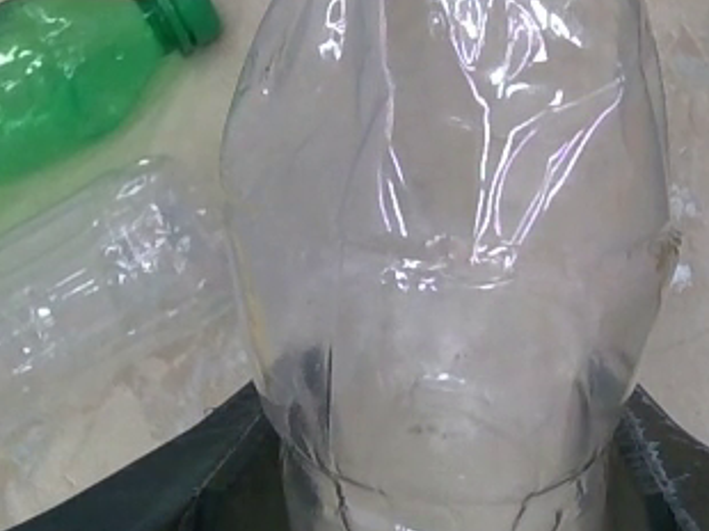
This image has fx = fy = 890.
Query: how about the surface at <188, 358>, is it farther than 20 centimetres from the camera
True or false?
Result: True
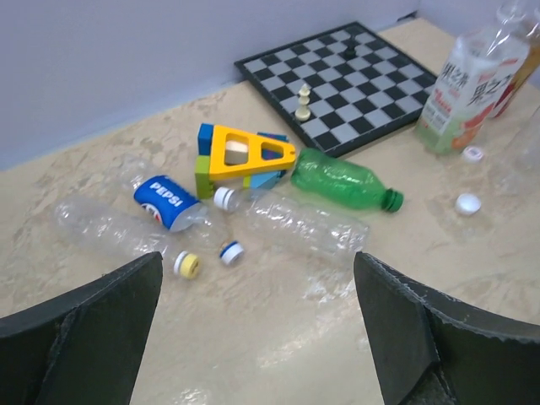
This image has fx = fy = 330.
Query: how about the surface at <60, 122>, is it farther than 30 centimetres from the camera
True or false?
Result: True
